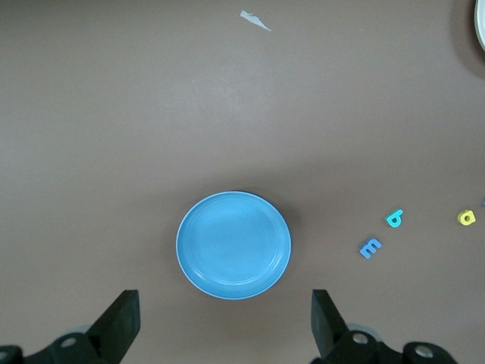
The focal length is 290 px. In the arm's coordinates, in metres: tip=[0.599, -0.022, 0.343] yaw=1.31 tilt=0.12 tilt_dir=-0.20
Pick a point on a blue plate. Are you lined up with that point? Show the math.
Blue plate: pixel (233, 236)
Going straight down, the gripper lands at: (237, 178)
Offset right in the image ≈ -0.010 m
Offset up in the image ≈ -0.103 m
Image right, in the arm's axes = (cos(yaw), sin(yaw)) = (cos(1.31), sin(1.31)) = (0.258, 0.966)
Image up, in the arm's axes = (-sin(yaw), cos(yaw)) = (-0.966, 0.258)
Move = offset right · image right + offset up · image up = -0.010 · (0.258, 0.966) + (-0.103) · (-0.966, 0.258) = (0.097, -0.036) m
New position = tip + move = (0.599, -0.022) + (0.097, -0.036) = (0.696, -0.058) m
Distance to move = √(0.097² + (-0.036)²) = 0.103 m
Lined up (within 0.02 m)? 0.103 ≥ 0.02, so no
